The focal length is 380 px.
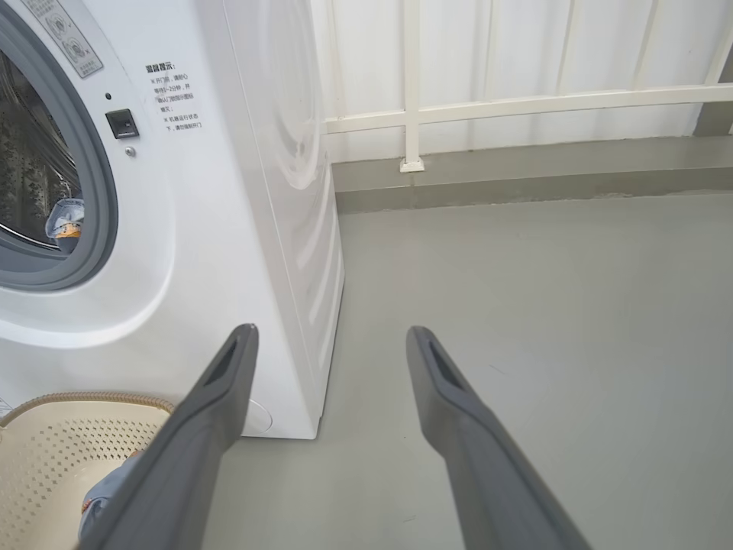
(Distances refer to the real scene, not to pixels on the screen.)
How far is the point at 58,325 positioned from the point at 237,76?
38.8 cm

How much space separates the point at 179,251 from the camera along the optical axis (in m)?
0.33

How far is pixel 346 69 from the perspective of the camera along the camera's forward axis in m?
1.03

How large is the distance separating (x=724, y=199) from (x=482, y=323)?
0.79 m

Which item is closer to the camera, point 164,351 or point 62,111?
point 62,111

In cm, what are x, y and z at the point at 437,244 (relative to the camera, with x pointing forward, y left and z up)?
(94.6, -17.4, 7.5)

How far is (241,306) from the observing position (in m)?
0.36

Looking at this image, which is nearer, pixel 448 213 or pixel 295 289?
pixel 295 289

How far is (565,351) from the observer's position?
63.3 centimetres

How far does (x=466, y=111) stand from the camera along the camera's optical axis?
105.4cm

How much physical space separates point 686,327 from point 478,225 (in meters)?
0.47

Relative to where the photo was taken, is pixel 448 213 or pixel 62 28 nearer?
pixel 62 28

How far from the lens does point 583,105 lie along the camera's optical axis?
3.466 feet

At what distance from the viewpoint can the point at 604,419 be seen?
0.53m

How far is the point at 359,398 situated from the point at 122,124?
47.8 centimetres

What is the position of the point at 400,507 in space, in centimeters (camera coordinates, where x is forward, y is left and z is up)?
(44.9, -4.1, -27.8)

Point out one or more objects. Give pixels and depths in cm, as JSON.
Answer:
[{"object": "white washing machine", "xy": [191, 253], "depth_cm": 32.9}, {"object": "cream basket", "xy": [22, 451], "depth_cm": 44.4}]

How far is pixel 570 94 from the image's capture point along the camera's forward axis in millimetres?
1072
